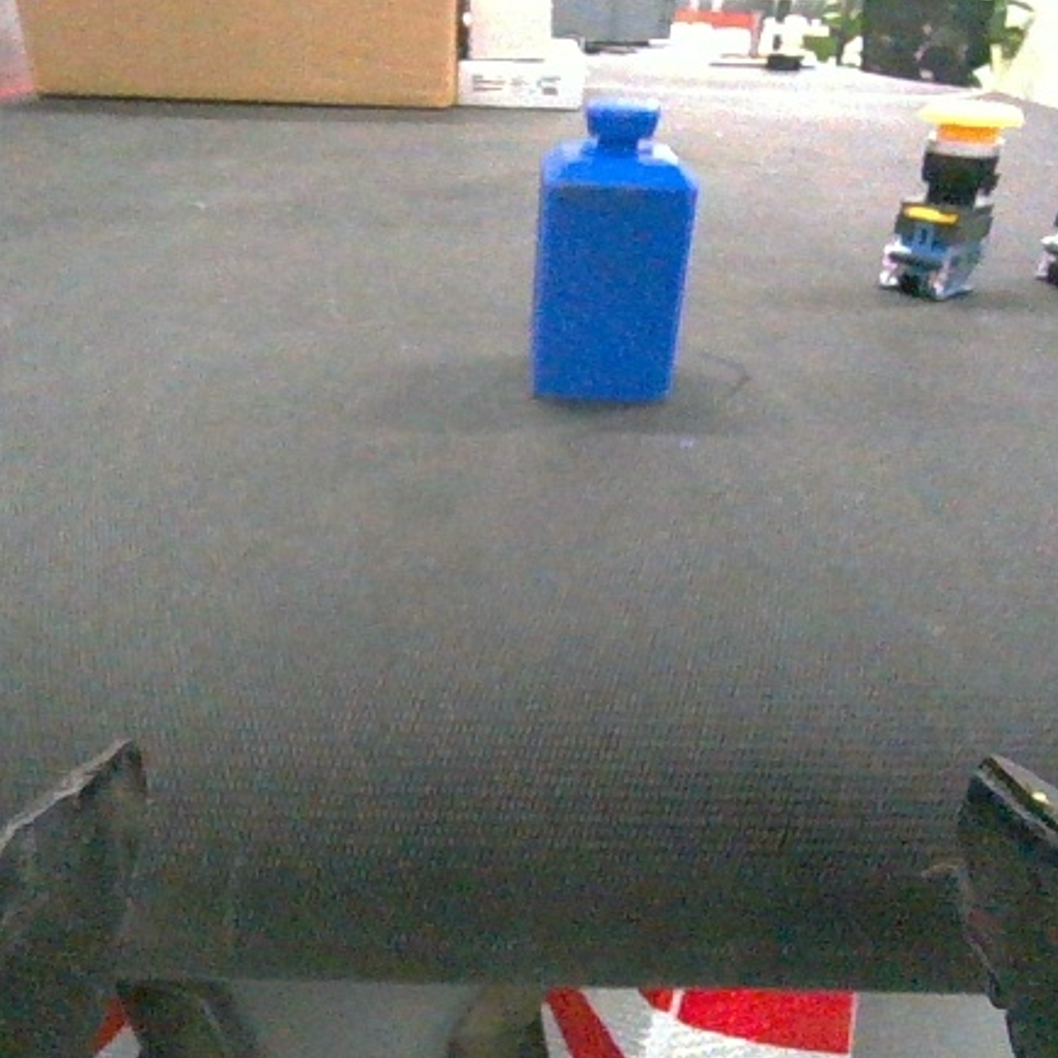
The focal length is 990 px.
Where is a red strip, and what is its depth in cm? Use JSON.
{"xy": [810, 1020], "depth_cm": 70.5}
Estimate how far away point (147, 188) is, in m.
0.642
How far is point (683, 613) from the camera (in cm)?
22.4
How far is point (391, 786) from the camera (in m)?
0.193
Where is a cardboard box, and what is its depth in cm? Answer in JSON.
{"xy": [488, 81], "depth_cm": 110.3}
